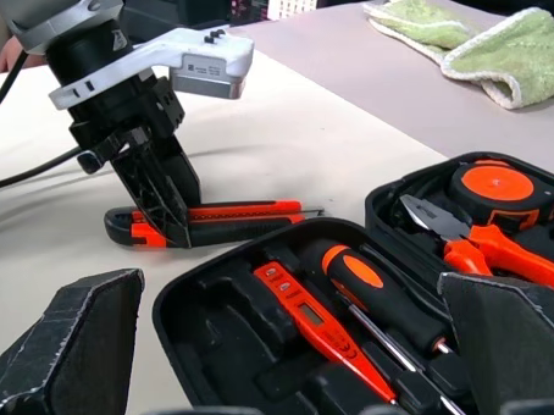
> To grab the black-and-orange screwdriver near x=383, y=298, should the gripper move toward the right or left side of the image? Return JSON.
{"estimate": "right"}
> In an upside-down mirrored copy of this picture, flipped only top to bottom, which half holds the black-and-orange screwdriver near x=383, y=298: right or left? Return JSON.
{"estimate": "right"}
